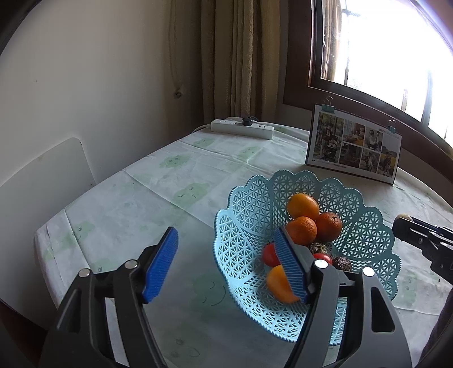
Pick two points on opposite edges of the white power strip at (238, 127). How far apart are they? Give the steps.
Physical span ≈ 18.6 cm
Opposite edges: (210, 123), (273, 132)
Apparent span = sqrt((273 - 210)^2 + (132 - 123)^2) = 64 px
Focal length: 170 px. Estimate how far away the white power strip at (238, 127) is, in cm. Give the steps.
Depth = focal length * physical span / apparent span = 170 * 18.6 / 64 = 49.4 cm
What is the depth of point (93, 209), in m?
0.231
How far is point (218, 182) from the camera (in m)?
0.300
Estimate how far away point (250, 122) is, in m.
0.481
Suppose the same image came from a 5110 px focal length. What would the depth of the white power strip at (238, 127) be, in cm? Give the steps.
Depth = focal length * physical span / apparent span = 5110 * 18.6 / 64 = 1485.1 cm
